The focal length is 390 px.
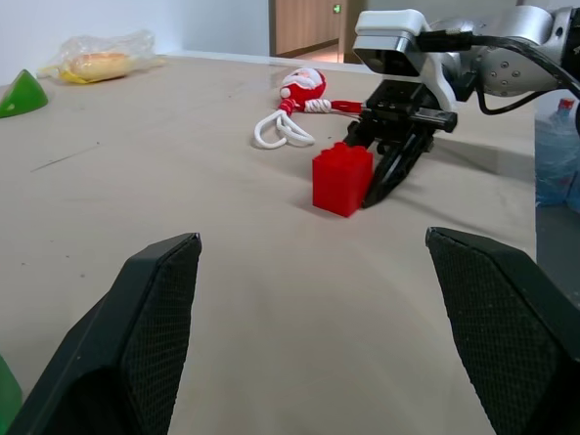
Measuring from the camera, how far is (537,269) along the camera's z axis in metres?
0.07

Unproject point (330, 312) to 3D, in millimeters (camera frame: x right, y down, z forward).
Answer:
(20, 48, 196)

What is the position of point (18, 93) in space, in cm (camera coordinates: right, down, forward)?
(-38.0, -17.4, 52.4)

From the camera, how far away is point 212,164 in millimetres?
361

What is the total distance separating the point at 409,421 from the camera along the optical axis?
5.67 inches

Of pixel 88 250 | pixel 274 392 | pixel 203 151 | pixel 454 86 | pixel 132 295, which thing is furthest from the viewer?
pixel 203 151

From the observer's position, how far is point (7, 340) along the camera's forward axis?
18.2 centimetres

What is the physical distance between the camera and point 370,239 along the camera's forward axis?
0.25m

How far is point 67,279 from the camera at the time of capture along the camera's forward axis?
22.1 centimetres

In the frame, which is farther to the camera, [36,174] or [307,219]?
[36,174]

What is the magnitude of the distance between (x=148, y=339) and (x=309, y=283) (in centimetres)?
15.6

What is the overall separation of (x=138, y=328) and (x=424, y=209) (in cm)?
26.1

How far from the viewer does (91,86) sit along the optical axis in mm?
666

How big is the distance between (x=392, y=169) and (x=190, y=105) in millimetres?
360

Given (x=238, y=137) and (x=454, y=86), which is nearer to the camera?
(x=454, y=86)

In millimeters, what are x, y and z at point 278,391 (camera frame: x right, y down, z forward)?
(-5, 72, 156)

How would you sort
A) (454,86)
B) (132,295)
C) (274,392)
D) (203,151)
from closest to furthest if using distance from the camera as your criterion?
(132,295), (274,392), (454,86), (203,151)

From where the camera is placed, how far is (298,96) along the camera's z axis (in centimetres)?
50.7

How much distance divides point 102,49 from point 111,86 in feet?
0.45

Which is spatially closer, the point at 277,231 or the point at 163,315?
the point at 163,315

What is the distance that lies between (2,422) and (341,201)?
216 millimetres

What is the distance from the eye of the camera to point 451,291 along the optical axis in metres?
0.09

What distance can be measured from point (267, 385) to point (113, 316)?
0.365ft
